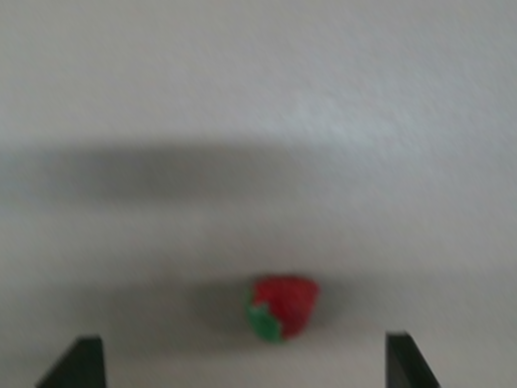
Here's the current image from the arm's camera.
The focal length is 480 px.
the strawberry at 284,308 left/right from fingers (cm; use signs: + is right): +1.4
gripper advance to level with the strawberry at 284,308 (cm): 5.4
